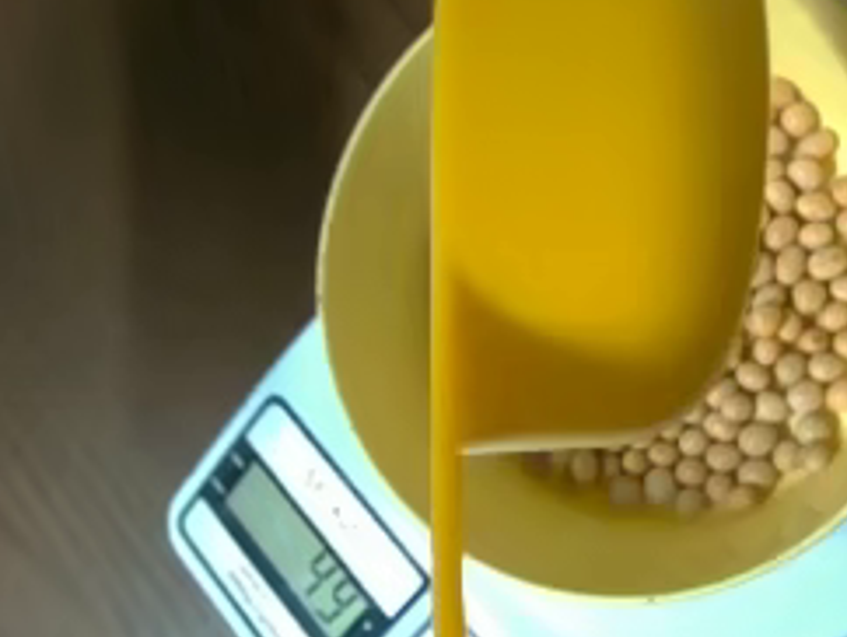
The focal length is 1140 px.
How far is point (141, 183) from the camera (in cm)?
35.1
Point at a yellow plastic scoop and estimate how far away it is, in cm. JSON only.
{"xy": [600, 40], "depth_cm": 10.2}
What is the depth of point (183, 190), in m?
0.344
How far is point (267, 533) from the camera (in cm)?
31.2
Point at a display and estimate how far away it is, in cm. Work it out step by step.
Location: (257, 505)
Opposite edges: (241, 482), (353, 625)
Size in pixels = sqrt((353 - 241)^2 + (625 - 482)^2) = 182 px
True size ≈ 5.0 cm
Distance = focal length * true size / size in pixels = 1140 * 5.0 / 182 = 31.3 cm
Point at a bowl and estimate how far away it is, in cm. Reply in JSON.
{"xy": [586, 547], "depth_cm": 22.2}
